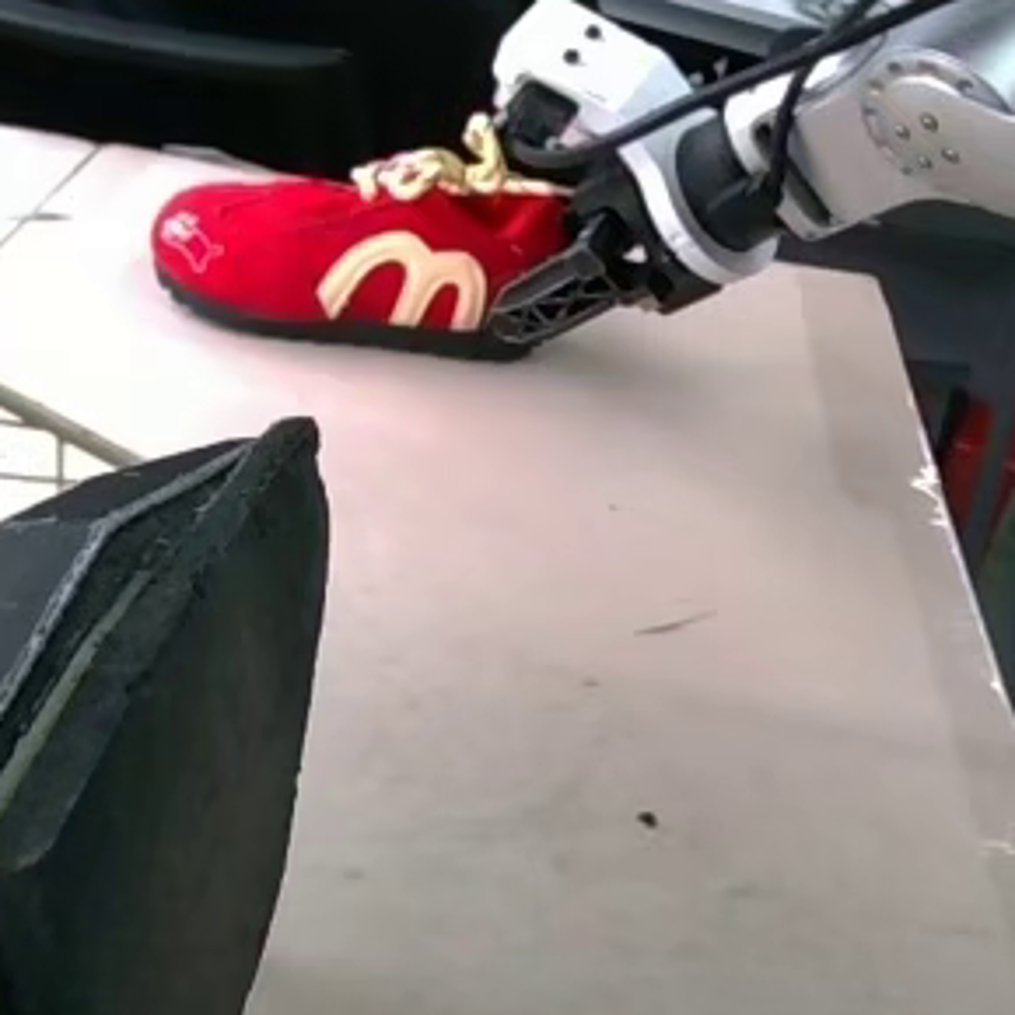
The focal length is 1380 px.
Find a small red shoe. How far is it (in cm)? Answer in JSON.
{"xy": [397, 253], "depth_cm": 49.6}
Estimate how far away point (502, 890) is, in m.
0.318
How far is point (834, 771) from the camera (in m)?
0.372
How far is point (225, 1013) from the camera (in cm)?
7.5
